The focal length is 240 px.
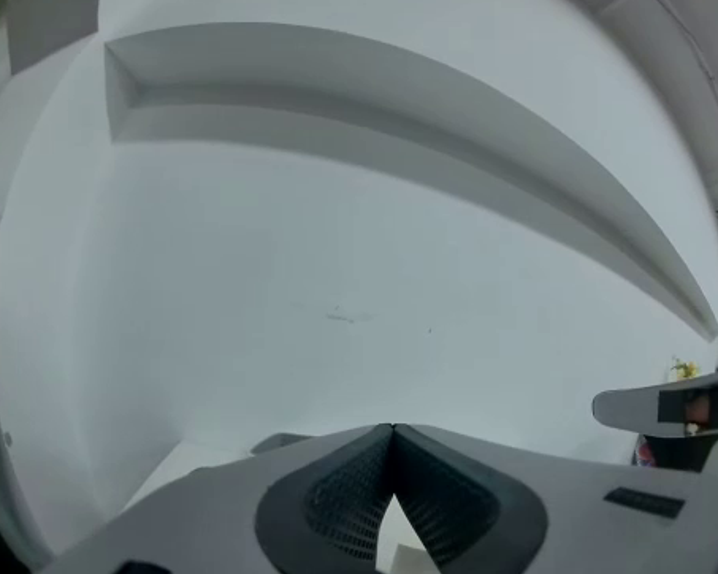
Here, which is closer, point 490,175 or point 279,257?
point 279,257

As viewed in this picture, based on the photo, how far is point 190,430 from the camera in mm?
347

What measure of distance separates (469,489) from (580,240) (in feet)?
2.24

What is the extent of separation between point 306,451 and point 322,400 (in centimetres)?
32.7

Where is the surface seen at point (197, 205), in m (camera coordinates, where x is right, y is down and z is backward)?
(-0.266, -0.136, -0.358)

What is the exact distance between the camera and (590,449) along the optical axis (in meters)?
0.47

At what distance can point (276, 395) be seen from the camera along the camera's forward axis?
367mm

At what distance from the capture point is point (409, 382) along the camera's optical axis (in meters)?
0.39

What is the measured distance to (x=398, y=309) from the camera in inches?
15.44

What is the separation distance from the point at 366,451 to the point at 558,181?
0.65 meters

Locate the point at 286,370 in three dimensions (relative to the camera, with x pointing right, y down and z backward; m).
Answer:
(-0.120, 0.132, -0.370)

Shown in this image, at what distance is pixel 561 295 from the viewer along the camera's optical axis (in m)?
0.44

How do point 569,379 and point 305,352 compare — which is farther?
point 569,379

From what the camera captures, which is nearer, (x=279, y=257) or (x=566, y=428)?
(x=279, y=257)

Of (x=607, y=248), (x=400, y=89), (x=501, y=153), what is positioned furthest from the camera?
(x=607, y=248)

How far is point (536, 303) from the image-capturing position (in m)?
0.43

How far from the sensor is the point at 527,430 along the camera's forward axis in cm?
42.4

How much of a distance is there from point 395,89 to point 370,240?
26.4cm

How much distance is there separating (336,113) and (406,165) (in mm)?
157

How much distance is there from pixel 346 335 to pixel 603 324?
2.312 ft

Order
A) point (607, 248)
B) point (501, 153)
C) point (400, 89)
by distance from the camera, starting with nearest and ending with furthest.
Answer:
point (400, 89), point (501, 153), point (607, 248)

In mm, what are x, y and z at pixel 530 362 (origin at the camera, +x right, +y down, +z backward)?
(372, 162, -425)

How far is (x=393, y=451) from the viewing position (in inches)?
3.60
